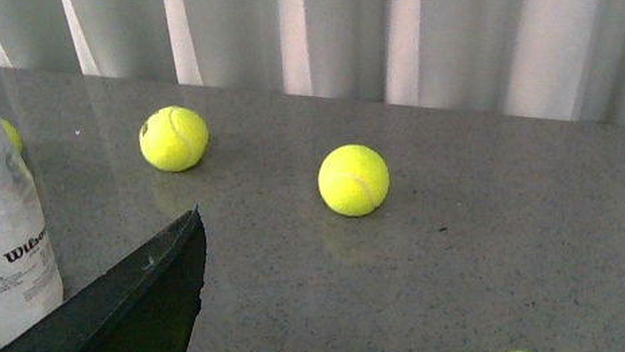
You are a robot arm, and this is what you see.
(1) Along the gripper's pointing direction, how far is the fingertip plane from the can @ column 3, row 278?
Solution: 15.6 centimetres.
(2) Can you confirm the can @ column 3, row 278 lies to the right of the end effector?
Solution: no
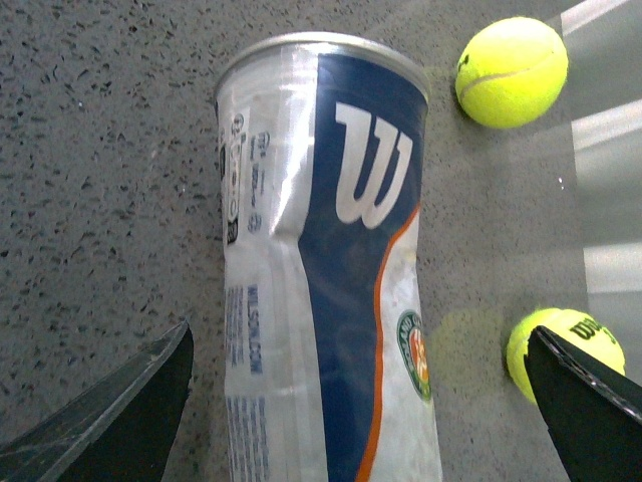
(3) Along the gripper's pointing direction, how far is the fingertip plane from the can @ column 322, row 112?
Solution: 2.4 centimetres.
(4) Can you confirm the ball @ column 514, row 64 lies to the right of the end effector?
Solution: yes
